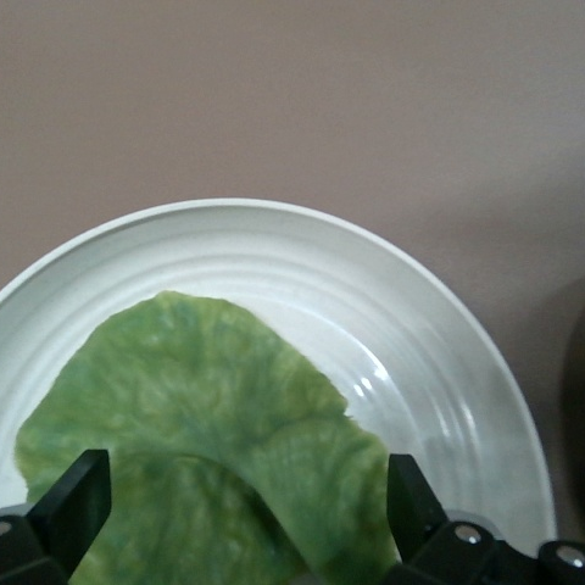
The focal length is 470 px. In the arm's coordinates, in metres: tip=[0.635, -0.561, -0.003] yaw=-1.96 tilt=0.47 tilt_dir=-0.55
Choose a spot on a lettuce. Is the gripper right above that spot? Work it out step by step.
Lettuce: pixel (202, 428)
Going straight down, the gripper lands at: (249, 476)
Offset right in the image ≈ -0.015 m
Offset up in the image ≈ 0.015 m
Image right, in the arm's axes = (cos(yaw), sin(yaw)) = (cos(-1.96), sin(-1.96)) = (-0.379, -0.925)
Image up, in the arm's axes = (-sin(yaw), cos(yaw)) = (0.925, -0.379)
Move = offset right * image right + offset up * image up = -0.015 * (-0.379, -0.925) + 0.015 * (0.925, -0.379) = (0.020, 0.008) m
Goal = tip + move = (0.635, -0.561) + (0.020, 0.008) = (0.655, -0.553) m
Distance to move = sqrt(0.020^2 + 0.008^2) = 0.022 m
Lined up (within 0.02 m)? 0.022 >= 0.02, so no
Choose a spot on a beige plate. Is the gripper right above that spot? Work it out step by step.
Beige plate: pixel (251, 255)
Going straight down, the gripper lands at: (249, 476)
Offset right in the image ≈ 0.000 m
Offset up in the image ≈ 0.081 m
Image right, in the arm's axes = (cos(yaw), sin(yaw)) = (cos(-1.96), sin(-1.96)) = (-0.379, -0.925)
Image up, in the arm's axes = (-sin(yaw), cos(yaw)) = (0.925, -0.379)
Move = offset right * image right + offset up * image up = 0.000 * (-0.379, -0.925) + 0.081 * (0.925, -0.379) = (0.075, -0.031) m
Goal = tip + move = (0.635, -0.561) + (0.075, -0.031) = (0.710, -0.592) m
Distance to move = sqrt(0.075^2 + (-0.031)^2) = 0.081 m
Lined up (within 0.02 m)? 0.081 >= 0.02, so no
